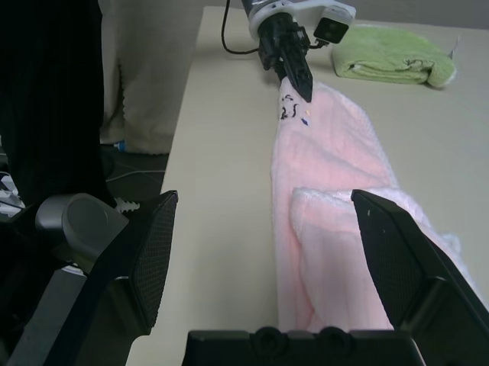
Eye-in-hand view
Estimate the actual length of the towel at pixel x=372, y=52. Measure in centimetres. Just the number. 17.3
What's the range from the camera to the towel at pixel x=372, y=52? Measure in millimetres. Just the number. 462
